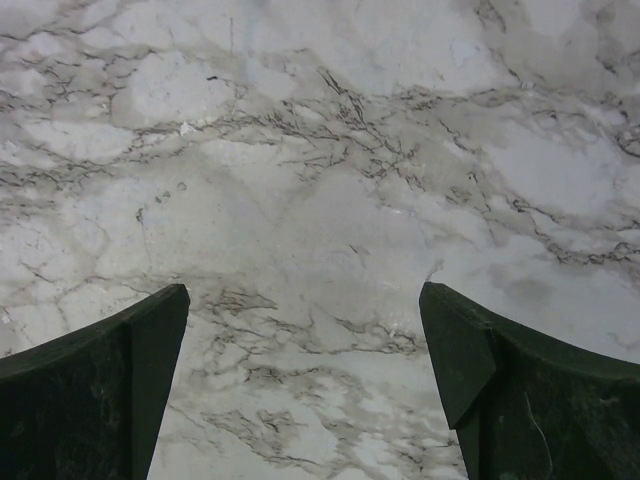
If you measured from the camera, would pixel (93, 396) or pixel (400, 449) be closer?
pixel (93, 396)
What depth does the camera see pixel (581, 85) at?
23 centimetres
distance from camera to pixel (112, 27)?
25 centimetres
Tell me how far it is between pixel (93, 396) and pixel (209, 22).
23 centimetres
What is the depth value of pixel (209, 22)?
24 centimetres
